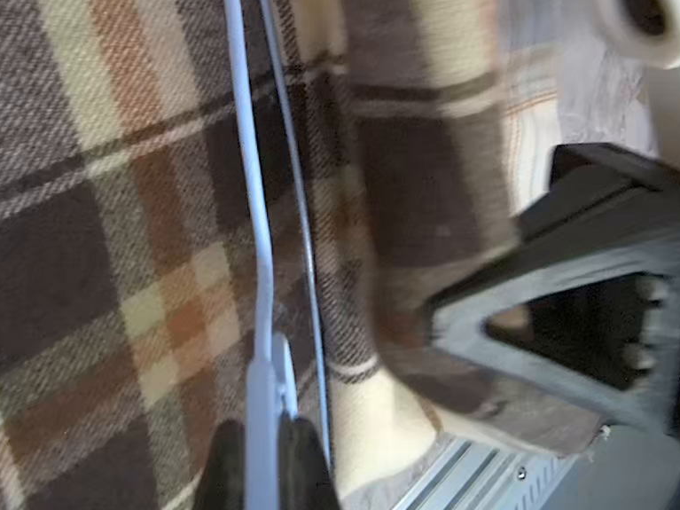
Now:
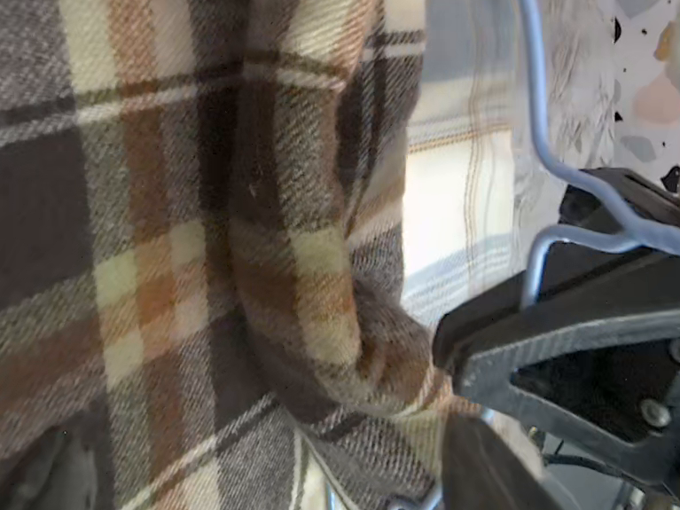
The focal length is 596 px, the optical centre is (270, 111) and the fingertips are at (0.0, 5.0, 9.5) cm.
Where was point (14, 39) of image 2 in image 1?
[19, 112]
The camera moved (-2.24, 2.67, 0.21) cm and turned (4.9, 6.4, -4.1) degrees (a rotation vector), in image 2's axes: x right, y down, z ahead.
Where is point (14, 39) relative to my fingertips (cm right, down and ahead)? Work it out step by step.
In image 1: (19, 112)
Lens distortion: small
With the camera's turn undone = (19, 112) rotated by (-4.9, -6.4, 4.1) degrees = (-66, 143)
Disparity in y = 143 - 39 = 104 px
Pixels from centre = 143 - 111 = 32 px
Depth = (focal length × move down - pixels from centre × move ahead) / disparity = (596 × 2.67 - 32 × 0.21) / 104 = (1591.32 - 6.72) / 104 = 1584.6 / 104 = 15.2 cm
Right of the camera = (x - centre x) × depth / focal length = (14 - 270) × 15.2 / 596 = -6.5 cm
Down from the camera = (y - centre y) × depth / focal length = (39 - 111) × 15.2 / 596 = -1.8 cm
From the fingertips = (right, down, depth) - fingertips = (-6.5, -1.8, 15.2) - (0.0, 5.0, 9.5) = (-6.5, -6.8, 5.7) cm
Between the fingers? no
